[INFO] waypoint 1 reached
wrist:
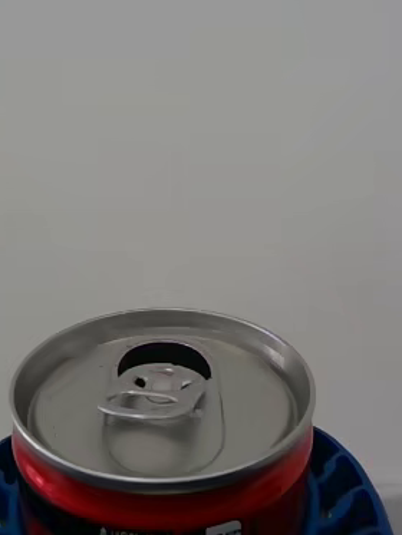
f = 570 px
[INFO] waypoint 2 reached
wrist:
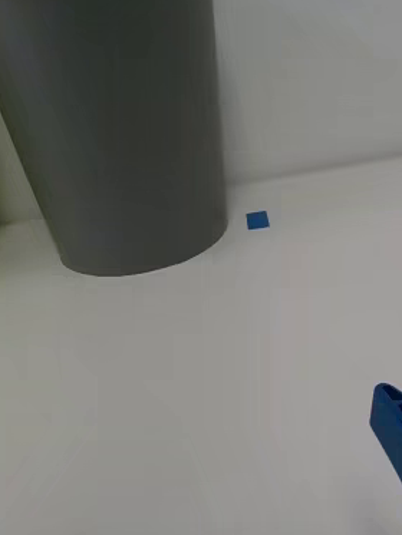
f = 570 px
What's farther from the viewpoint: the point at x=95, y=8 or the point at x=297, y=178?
The point at x=297, y=178.
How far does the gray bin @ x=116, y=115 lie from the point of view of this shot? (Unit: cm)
39 centimeters.
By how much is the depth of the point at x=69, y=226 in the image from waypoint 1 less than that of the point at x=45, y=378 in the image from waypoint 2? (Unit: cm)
7 centimeters.
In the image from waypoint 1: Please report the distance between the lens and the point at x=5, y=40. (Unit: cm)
26 centimeters.
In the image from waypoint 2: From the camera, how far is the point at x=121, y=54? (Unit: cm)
37 centimeters.
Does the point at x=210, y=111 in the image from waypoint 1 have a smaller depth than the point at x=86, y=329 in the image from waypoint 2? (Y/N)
Y.
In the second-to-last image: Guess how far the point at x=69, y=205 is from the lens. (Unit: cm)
27 centimeters.
